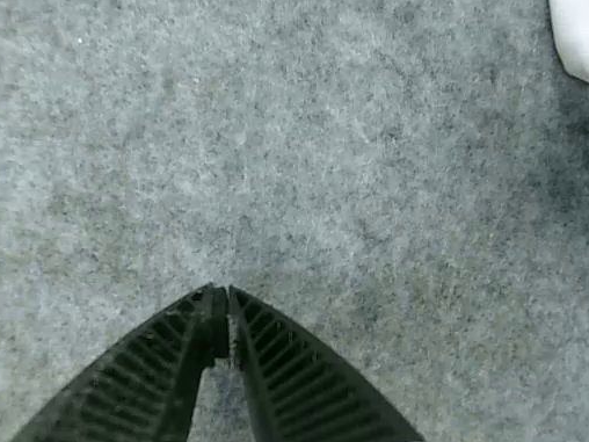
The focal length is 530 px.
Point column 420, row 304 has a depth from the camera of 14.8 centimetres.
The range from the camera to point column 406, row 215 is 15.0 centimetres.
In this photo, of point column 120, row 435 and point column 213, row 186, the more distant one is point column 213, row 186.
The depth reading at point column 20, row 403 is 12.7 centimetres.
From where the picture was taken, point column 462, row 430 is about 14.7 centimetres away.
